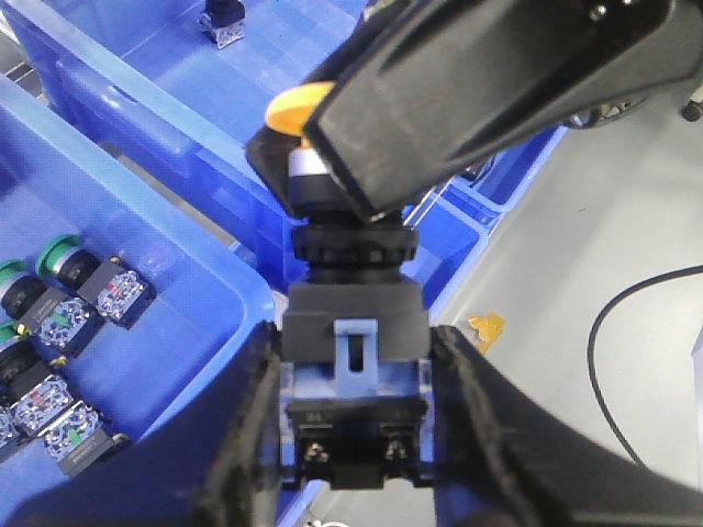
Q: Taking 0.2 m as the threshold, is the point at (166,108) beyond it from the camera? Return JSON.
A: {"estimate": true}
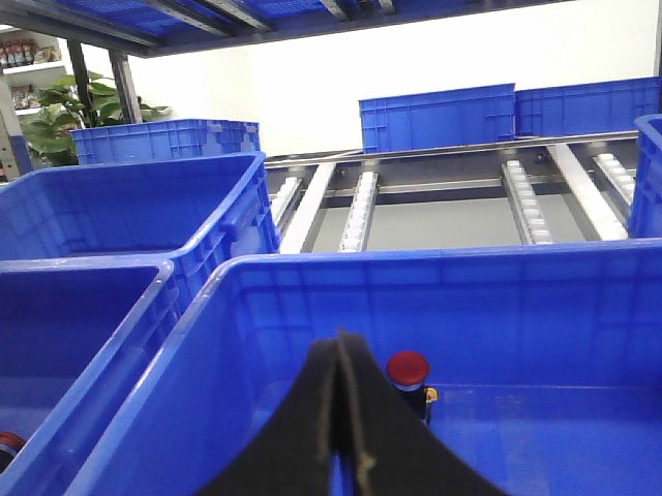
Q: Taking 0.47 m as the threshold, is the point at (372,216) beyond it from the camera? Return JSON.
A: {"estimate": true}
